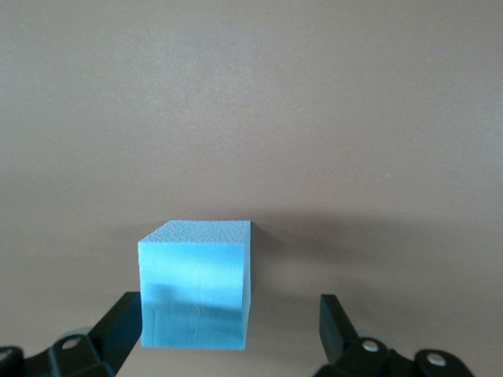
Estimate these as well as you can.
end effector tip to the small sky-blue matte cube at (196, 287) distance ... 0.9 in
